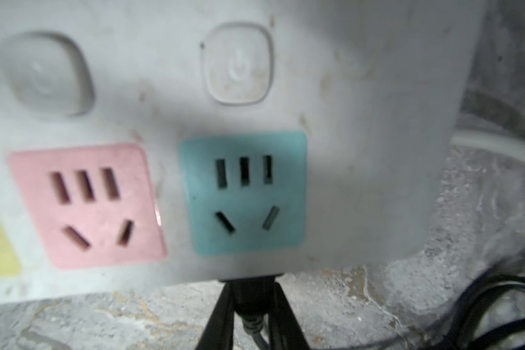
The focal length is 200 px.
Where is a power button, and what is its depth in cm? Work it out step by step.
Pixel: (236, 62)
Edges: (203, 67), (273, 60)
Apparent size = sqrt((273 - 203)^2 + (67 - 60)^2) = 70 px
Actual size: about 1.8 cm
Depth = focal length * actual size / apparent size = 200 * 1.8 / 70 = 5.1 cm
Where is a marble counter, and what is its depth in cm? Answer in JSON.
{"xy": [97, 328], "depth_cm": 10.6}
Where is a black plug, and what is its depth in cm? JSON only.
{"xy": [250, 299], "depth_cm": 7.8}
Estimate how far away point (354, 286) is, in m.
0.11
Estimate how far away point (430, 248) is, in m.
0.11
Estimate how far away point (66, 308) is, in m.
0.10
